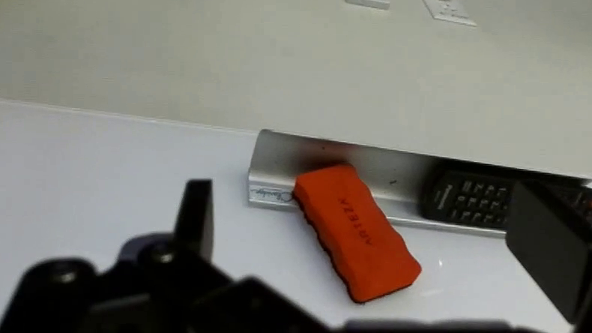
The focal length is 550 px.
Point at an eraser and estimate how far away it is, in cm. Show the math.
Location: (376, 265)
Edges: (322, 169), (391, 291)
Apparent size = √((391 − 322)² + (291 − 169)²) = 140 px
Actual size ≈ 11.0 cm
Depth = focal length × actual size / apparent size = 550 × 11.0 / 140 = 43.2 cm
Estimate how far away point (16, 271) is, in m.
0.375
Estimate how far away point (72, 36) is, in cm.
60.5
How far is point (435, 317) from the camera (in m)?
0.425
